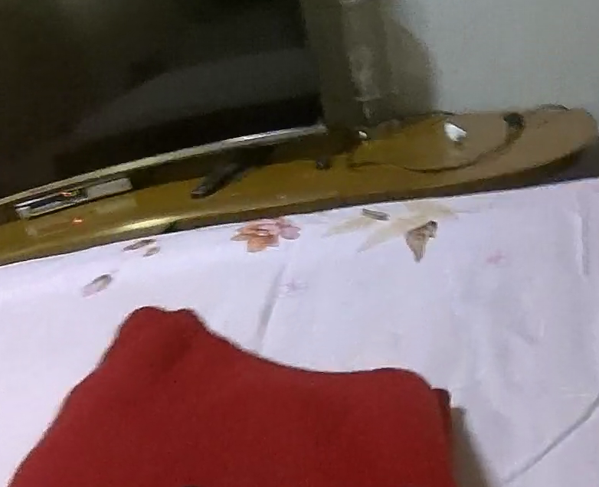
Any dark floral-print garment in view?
No
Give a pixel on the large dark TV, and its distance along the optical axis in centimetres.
<62, 30>, 96.1 centimeters
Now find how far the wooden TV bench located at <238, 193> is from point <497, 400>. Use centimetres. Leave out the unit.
71.4
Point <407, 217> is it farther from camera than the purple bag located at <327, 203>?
Not found
